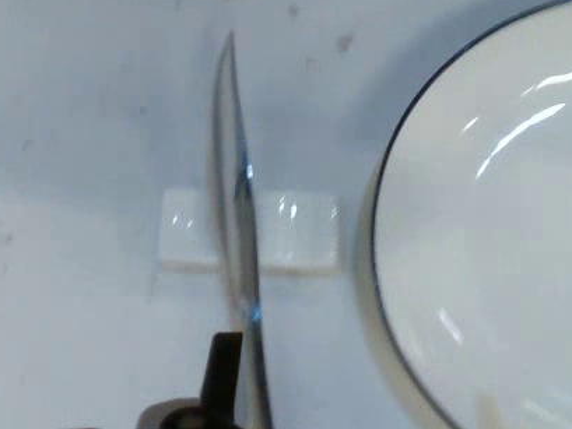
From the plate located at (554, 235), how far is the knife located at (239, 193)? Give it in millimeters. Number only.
123
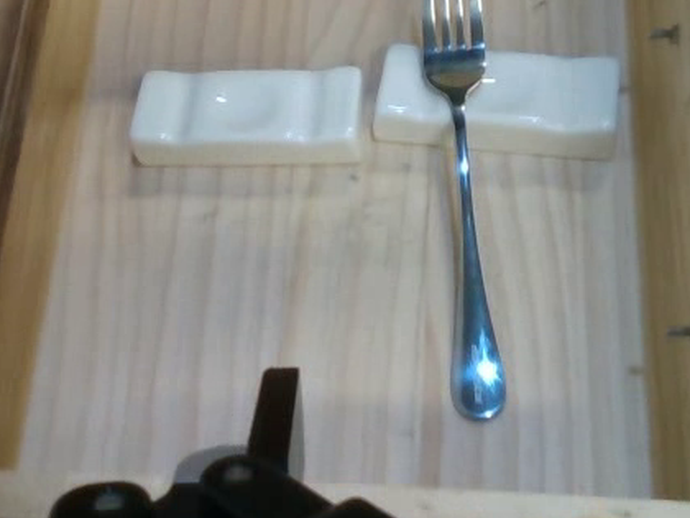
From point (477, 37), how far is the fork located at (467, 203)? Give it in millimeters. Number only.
74
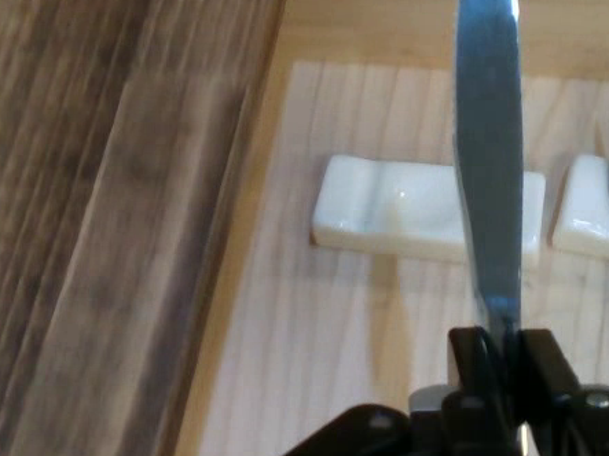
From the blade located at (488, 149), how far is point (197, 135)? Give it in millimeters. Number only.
160
